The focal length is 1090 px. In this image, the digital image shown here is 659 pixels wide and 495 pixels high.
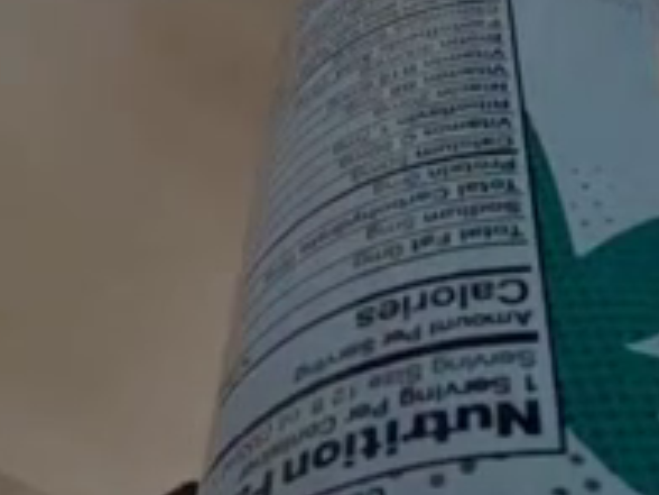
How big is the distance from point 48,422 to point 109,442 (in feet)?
0.04

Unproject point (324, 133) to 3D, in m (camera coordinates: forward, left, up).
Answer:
(0.111, 0.000, 0.011)

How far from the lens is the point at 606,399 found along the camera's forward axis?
76 mm

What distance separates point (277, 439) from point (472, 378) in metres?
0.02

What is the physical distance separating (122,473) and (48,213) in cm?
5.4

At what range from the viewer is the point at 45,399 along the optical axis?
0.22 metres

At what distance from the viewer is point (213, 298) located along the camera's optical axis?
0.23 meters

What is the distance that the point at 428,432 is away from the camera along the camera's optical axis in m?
0.07

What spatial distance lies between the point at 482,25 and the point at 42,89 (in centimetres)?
12.4

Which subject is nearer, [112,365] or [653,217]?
[653,217]

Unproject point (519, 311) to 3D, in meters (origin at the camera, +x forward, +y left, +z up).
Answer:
(0.082, -0.014, -0.005)

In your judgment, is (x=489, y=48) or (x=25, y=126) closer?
(x=489, y=48)

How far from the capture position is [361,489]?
0.07 metres

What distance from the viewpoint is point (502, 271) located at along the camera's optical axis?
0.09m

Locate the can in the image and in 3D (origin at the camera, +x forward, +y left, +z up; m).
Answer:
[506,375], at (0.077, -0.013, -0.009)

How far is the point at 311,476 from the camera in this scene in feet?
0.25

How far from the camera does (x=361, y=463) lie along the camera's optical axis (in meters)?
0.08

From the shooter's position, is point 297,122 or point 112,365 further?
point 112,365
